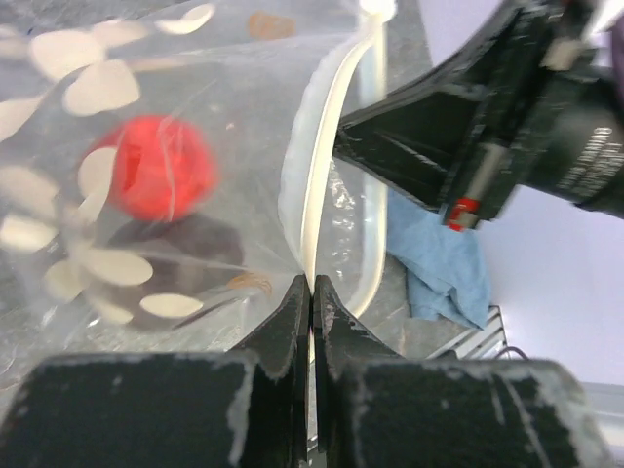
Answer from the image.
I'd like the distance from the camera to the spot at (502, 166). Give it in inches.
6.2 inches
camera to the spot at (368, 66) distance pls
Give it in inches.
7.6 inches
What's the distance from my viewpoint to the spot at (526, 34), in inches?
5.3 inches
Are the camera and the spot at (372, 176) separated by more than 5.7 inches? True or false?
true
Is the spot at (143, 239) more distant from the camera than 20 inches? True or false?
false
